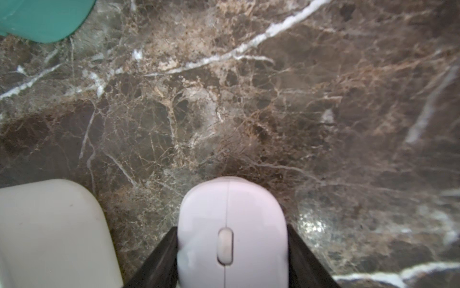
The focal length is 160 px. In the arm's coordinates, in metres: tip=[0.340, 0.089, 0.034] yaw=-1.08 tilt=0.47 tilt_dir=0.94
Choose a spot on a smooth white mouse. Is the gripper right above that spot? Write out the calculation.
Smooth white mouse: pixel (245, 228)
Where the gripper would land: (229, 236)
Gap right in the picture ~ 0.012 m
Gap up in the picture ~ 0.014 m
Picture right, in the arm's axes = (cos(yaw), sin(yaw)) = (cos(-1.08), sin(-1.08)) = (0.471, -0.882)
Picture up, in the arm's axes = (-sin(yaw), cos(yaw)) = (0.882, 0.471)
Move = gap right * picture right + gap up * picture up = 0.012 * (0.471, -0.882) + 0.014 * (0.882, 0.471) = (0.018, -0.004) m
Goal = tip + move = (0.340, 0.089) + (0.018, -0.004) = (0.358, 0.085) m
Distance to move = sqrt(0.018**2 + (-0.004)**2) = 0.018 m
Lined up (within 0.02 m)? 0.018 < 0.02, so yes
